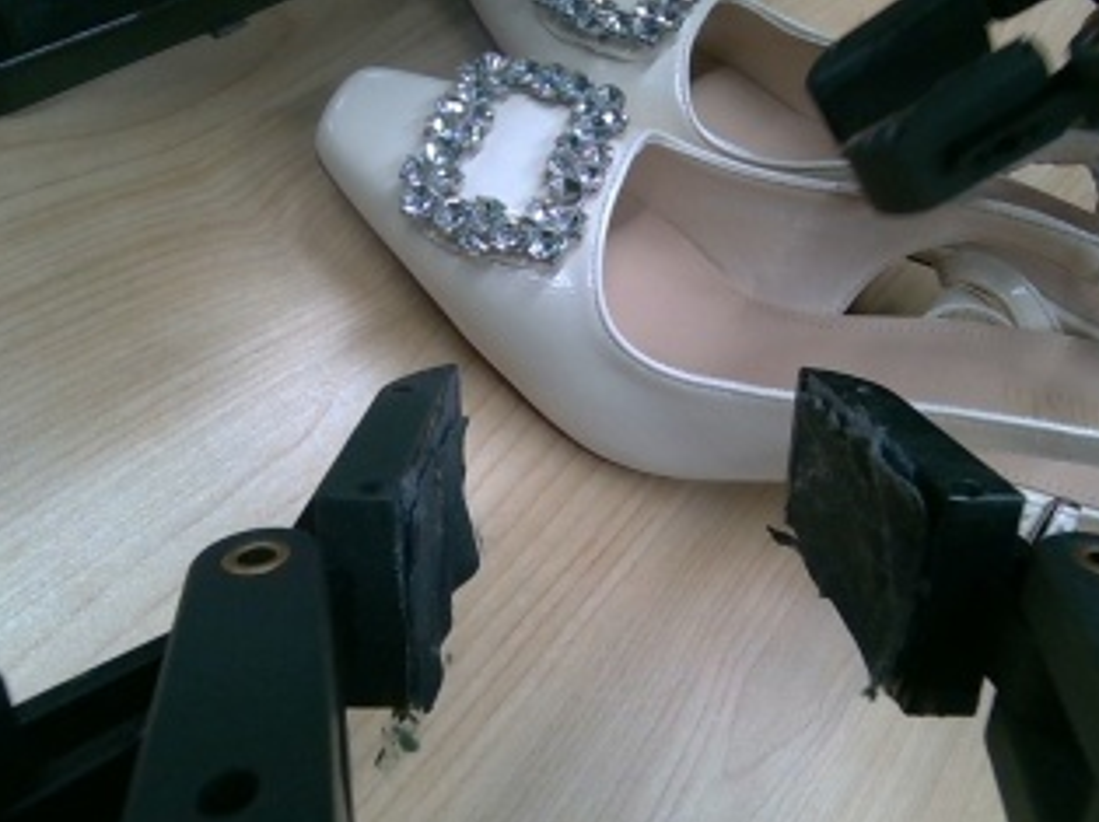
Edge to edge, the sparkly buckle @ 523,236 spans 3.9 centimeters.
